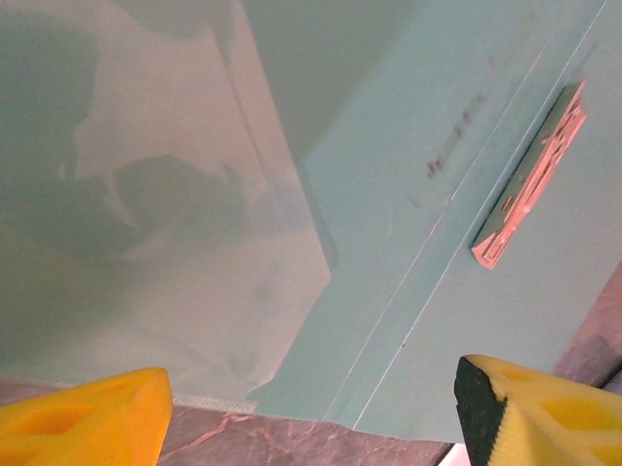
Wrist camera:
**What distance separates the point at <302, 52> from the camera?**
4.5 in

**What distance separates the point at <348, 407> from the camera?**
7.4 in

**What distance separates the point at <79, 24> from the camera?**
3.3 in

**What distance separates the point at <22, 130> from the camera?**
3.3 in

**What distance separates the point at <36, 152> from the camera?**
3.4 in

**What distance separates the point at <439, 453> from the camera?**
10.5 in

